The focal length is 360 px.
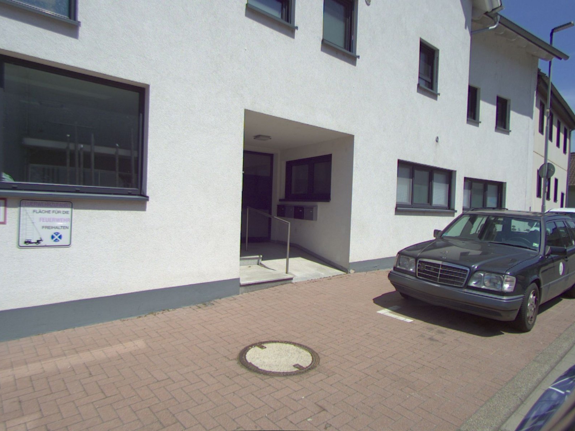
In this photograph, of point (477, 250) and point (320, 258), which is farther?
point (320, 258)

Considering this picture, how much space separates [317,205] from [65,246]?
5.21 meters

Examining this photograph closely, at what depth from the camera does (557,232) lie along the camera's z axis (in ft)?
18.7

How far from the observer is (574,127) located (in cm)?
2074

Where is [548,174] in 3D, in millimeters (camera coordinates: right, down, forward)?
(12436, -1884, 17471)

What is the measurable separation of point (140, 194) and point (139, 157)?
458 millimetres

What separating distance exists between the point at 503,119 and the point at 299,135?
31.6 feet

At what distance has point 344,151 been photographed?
7356 mm

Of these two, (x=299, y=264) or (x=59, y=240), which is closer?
(x=59, y=240)

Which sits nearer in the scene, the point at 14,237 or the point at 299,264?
the point at 14,237

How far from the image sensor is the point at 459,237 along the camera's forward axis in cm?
567

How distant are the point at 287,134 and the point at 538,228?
4646 mm

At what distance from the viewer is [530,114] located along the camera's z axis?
1381 centimetres

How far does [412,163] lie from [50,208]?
7659 millimetres

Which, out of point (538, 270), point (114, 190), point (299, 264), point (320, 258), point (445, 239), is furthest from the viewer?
point (320, 258)

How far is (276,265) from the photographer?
6.93 metres

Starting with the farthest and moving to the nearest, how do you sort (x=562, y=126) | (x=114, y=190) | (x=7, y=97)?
(x=562, y=126) > (x=114, y=190) > (x=7, y=97)

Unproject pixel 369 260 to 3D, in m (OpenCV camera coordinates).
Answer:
(1.71, 0.90, 7.56)

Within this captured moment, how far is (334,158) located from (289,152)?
1.79 m

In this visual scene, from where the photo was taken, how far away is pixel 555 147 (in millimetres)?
17490

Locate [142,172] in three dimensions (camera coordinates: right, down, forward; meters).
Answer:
(-1.90, -0.54, 4.57)

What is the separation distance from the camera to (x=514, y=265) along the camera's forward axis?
4355 millimetres

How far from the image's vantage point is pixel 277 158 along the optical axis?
30.8 ft
